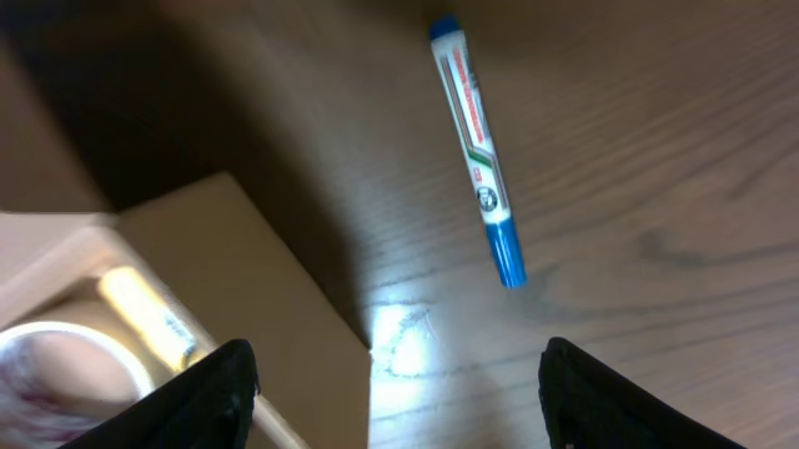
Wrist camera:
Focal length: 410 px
Prompt: Along the gripper's pointing direction, would the marker at column 447, row 39 lie beyond a 10 in advance?
[1] No
[2] Yes
Response: 1

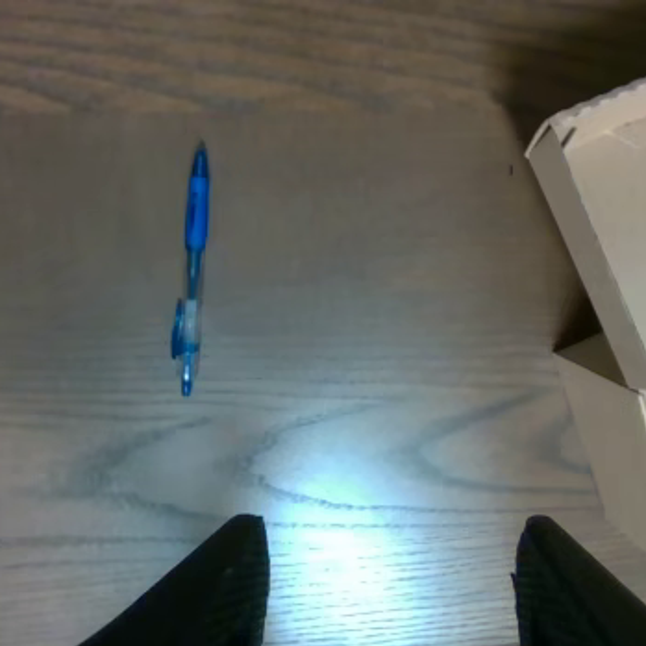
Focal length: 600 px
Prompt: Along the gripper's pointing direction, would the blue pen at column 184, row 343 lie beyond a 20 in advance?
[1] No
[2] Yes
Response: 1

